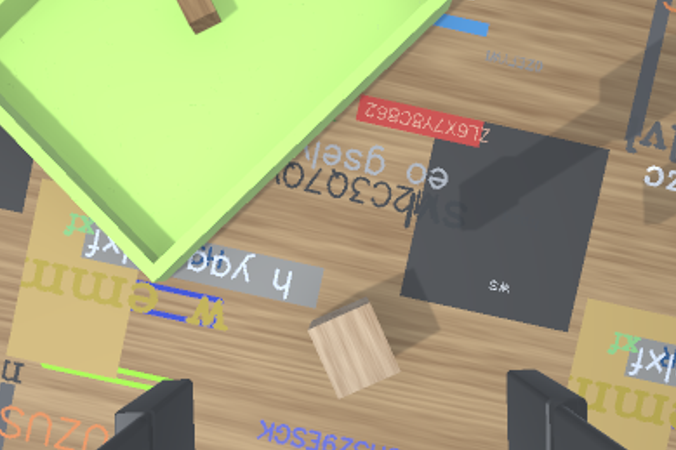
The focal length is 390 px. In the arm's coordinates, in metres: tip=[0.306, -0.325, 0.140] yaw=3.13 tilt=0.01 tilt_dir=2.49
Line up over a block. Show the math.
Block: pixel (353, 348)
Spot straight below the gripper: (347, 342)
Error right in the picture ≈ 0.004 m
Error up in the picture ≈ -0.003 m
Picture right, in the arm's axes = (cos(yaw), sin(yaw)) = (cos(3.13), sin(3.13)) = (-1.000, 0.012)
Picture up, in the arm's axes = (-sin(yaw), cos(yaw)) = (-0.012, -1.000)
Move = error right · picture right + error up · picture up = 0.004 · (-1.000, 0.012) + (-0.003) · (-0.012, -1.000) = (-0.004, 0.003) m
Target = tip + move = (0.306, -0.325) + (-0.004, 0.003) = (0.302, -0.322) m
Distance to move = √((-0.004)² + 0.003²) = 0.005 m
Already lined up (within 0.02 m)? 0.005 < 0.02, so yes
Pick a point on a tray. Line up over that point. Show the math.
Tray: pixel (179, 92)
Spot straight below the gripper: (347, 342)
Error right in the picture ≈ -0.096 m
Error up in the picture ≈ 0.147 m
Picture right, in the arm's axes = (cos(yaw), sin(yaw)) = (cos(3.13), sin(3.13)) = (-1.000, 0.012)
Picture up, in the arm's axes = (-sin(yaw), cos(yaw)) = (-0.012, -1.000)
Move = error right · picture right + error up · picture up = -0.096 · (-1.000, 0.012) + 0.147 · (-0.012, -1.000) = (0.094, -0.148) m
Target = tip + move = (0.306, -0.325) + (0.094, -0.148) = (0.400, -0.473) m
Distance to move = √(0.094² + (-0.148)²) = 0.175 m
Already lined up (within 0.02 m)? 0.175 ≥ 0.02, so no
